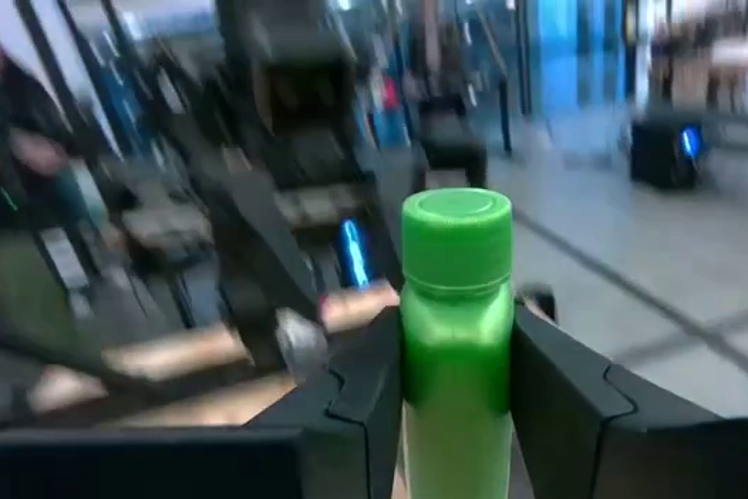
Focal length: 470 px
Quick check: width of the cap at pixel (455, 232), in millimeters?
21

In three-dimensional space, how far apart are the green bottle at pixel (455, 296) and the cap at pixel (455, 232), in millimeters?
13

